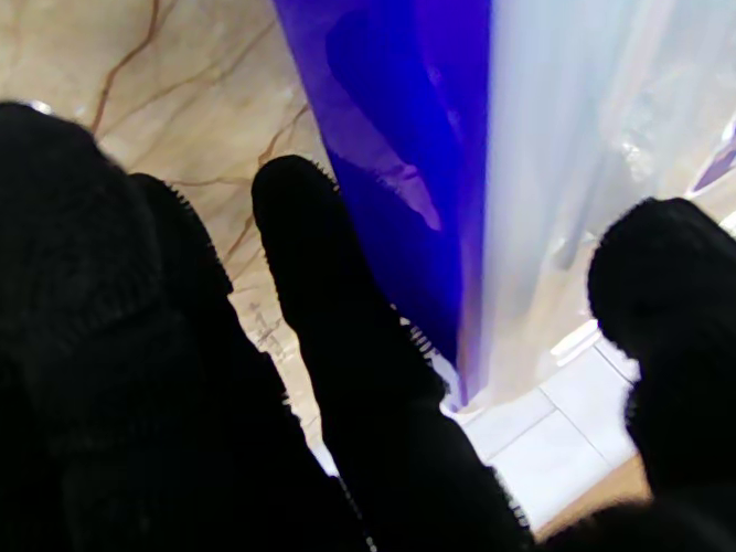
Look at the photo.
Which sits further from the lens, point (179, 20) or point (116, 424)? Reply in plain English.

Looking at point (116, 424) and point (179, 20), the one further back is point (179, 20).

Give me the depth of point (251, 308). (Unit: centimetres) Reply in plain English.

Point (251, 308) sits 21.1 centimeters from the camera.

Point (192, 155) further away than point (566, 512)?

Nope

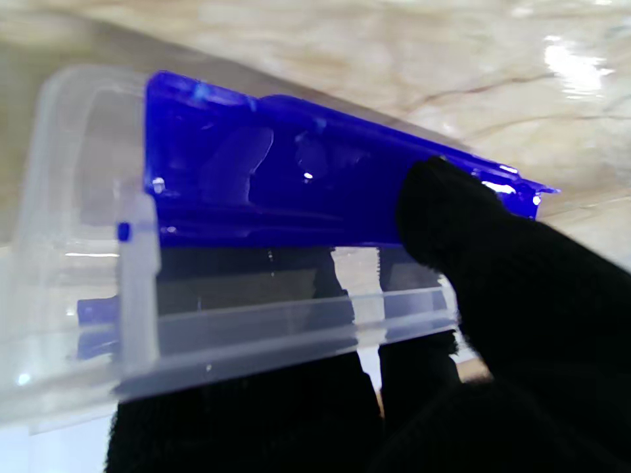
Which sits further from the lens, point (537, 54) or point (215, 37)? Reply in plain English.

Looking at point (215, 37) and point (537, 54), the one further back is point (537, 54).

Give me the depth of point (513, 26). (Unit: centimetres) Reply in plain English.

Point (513, 26) sits 9.7 centimeters from the camera.

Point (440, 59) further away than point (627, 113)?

Nope

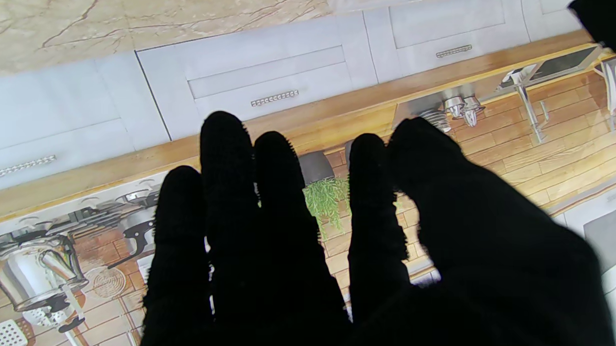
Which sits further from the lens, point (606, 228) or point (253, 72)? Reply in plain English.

Looking at point (253, 72) and point (606, 228), the one further back is point (606, 228).

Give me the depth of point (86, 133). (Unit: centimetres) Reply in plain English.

Point (86, 133) sits 36.8 centimeters from the camera.

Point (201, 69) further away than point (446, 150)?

Yep

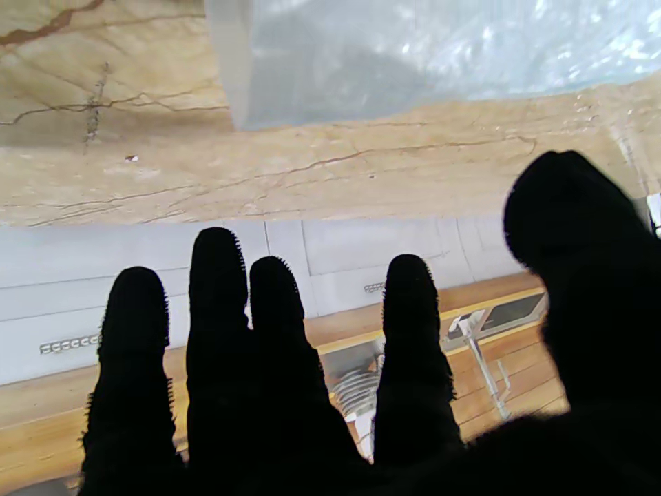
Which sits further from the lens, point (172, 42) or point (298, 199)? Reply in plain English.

Looking at point (298, 199) and point (172, 42), the one further back is point (298, 199).

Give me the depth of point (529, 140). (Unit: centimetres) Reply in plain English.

Point (529, 140) sits 28.5 centimeters from the camera.

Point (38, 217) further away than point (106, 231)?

Nope

